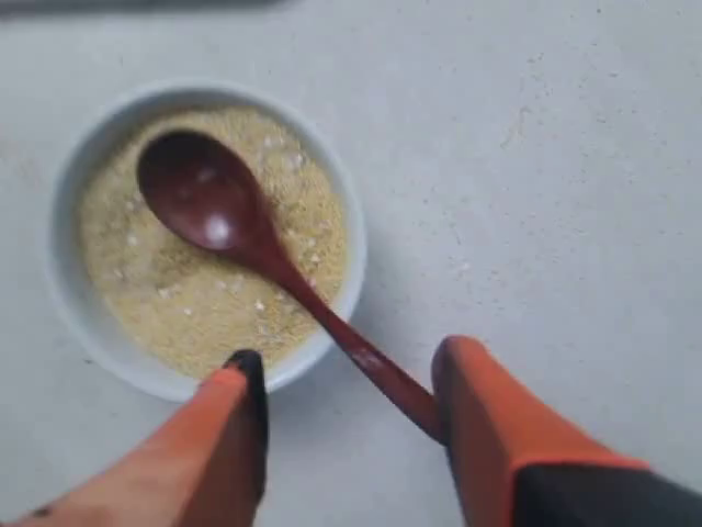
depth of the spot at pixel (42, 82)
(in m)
About 0.255 m from the camera.
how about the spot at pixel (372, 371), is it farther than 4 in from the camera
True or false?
True.
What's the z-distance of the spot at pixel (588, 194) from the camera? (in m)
0.297 m, roughly.
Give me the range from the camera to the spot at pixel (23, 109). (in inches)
Maybe 10.0 in.
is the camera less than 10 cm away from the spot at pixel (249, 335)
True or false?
False.
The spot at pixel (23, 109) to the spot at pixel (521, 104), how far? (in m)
I'd say 0.246 m.
